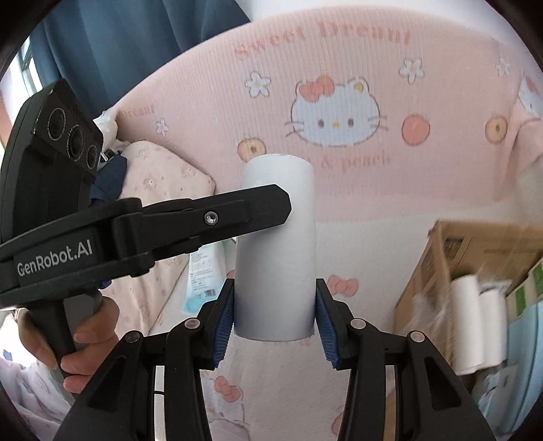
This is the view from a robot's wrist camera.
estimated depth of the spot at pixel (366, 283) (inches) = 12
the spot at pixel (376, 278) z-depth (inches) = 12
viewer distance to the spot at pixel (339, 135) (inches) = 14
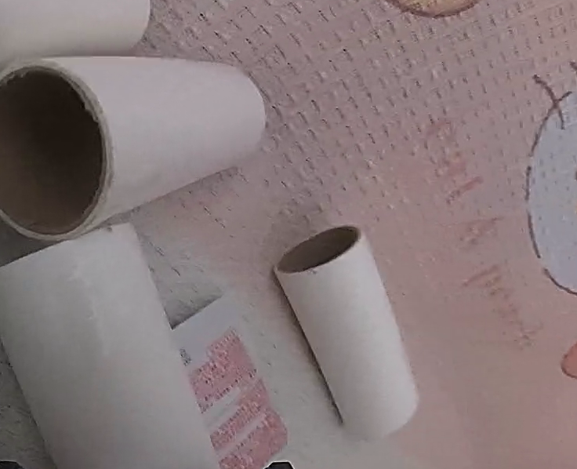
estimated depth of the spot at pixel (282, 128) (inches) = 8
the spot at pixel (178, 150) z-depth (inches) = 5
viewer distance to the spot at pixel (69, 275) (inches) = 4
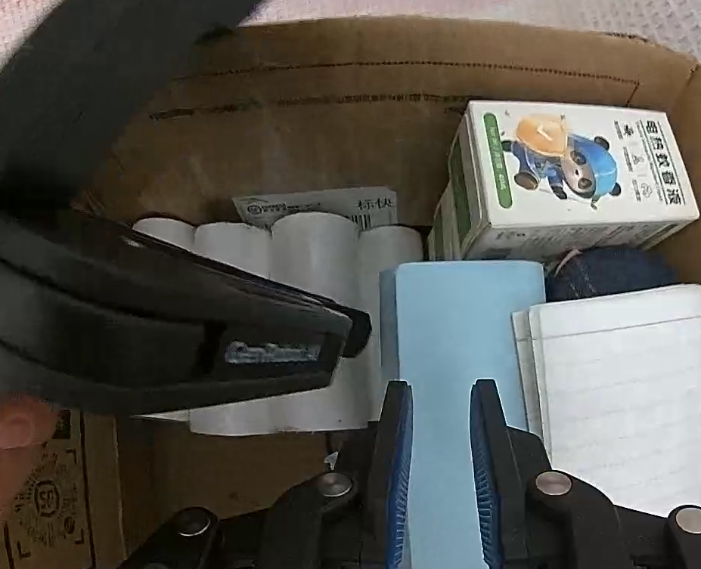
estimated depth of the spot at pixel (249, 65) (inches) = 5
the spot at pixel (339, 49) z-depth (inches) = 5
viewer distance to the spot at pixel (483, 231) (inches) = 5
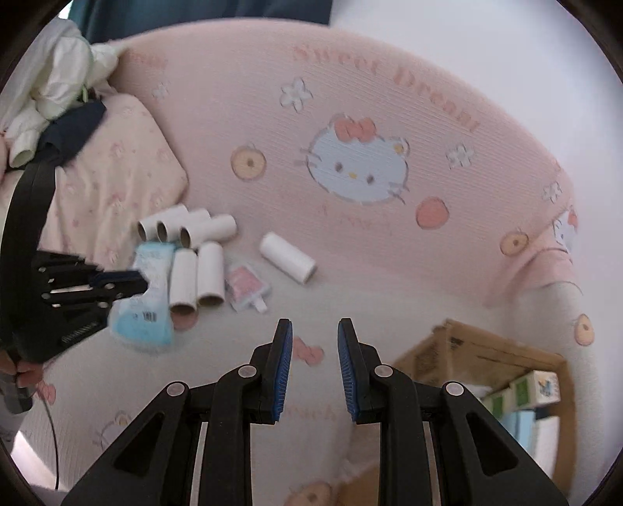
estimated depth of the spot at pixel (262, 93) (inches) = 13
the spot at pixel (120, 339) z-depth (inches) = 10
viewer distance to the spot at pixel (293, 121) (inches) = 14
